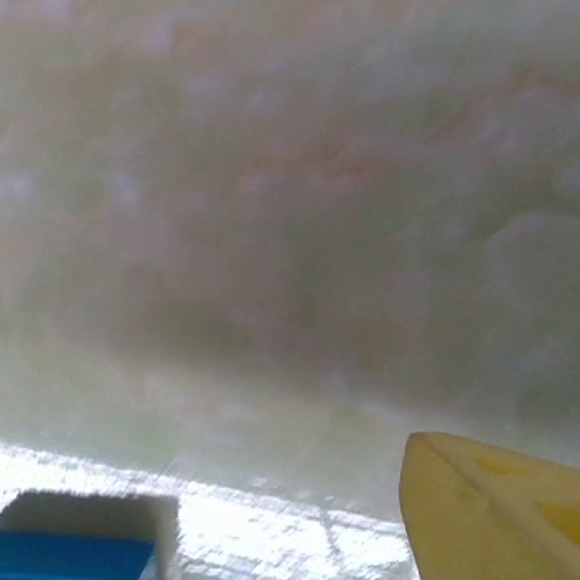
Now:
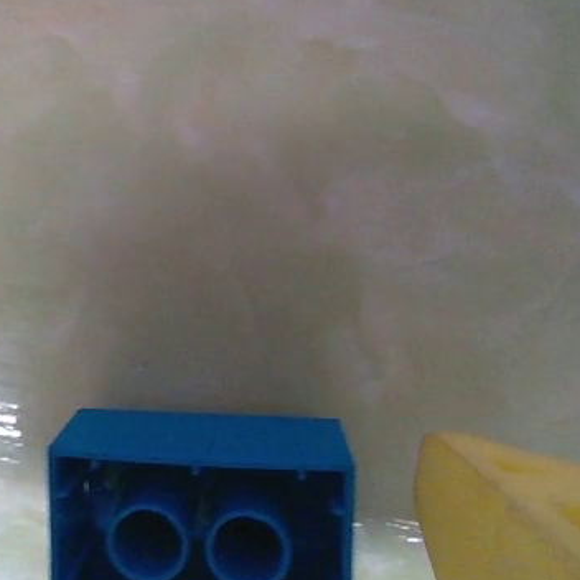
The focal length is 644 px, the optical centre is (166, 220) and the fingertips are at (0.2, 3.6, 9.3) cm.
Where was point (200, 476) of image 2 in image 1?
out of view
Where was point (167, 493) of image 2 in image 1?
out of view
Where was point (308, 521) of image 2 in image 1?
out of view
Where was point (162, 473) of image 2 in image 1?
out of view
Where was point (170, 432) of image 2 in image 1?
[27, 554]
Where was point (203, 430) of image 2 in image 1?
[50, 553]
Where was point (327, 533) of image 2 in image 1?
out of view
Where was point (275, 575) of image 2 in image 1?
out of view
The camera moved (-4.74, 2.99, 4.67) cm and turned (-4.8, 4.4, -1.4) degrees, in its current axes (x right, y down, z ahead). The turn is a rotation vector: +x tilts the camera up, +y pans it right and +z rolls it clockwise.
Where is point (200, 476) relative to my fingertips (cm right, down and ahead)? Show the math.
Match in image 1: out of view, so can't triangulate
Estimated depth ≈ 10.9 cm
Right of the camera = (x - centre x) * depth / focal length = (200 - 166) * 10.9 / 644 = 0.6 cm
Down from the camera = (y - centre y) * depth / focal length = (476 - 220) * 10.9 / 644 = 4.3 cm
From the fingertips = (right, down, depth) - fingertips = (0.6, 4.3, 10.9) - (0.2, 3.6, 9.3) = (0.4, 0.7, 1.6) cm
Between the fingers? maybe
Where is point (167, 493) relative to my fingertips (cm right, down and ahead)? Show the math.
Match in image 1: out of view, so can't triangulate
Estimated depth ≈ 10.5 cm
Right of the camera = (x - centre x) * depth / focal length = (167 - 166) * 10.5 / 644 = 0.0 cm
Down from the camera = (y - centre y) * depth / focal length = (493 - 220) * 10.5 / 644 = 4.5 cm
From the fingertips = (right, down, depth) - fingertips = (0.0, 4.5, 10.5) - (0.2, 3.6, 9.3) = (-0.2, 0.9, 1.2) cm
Between the fingers? maybe
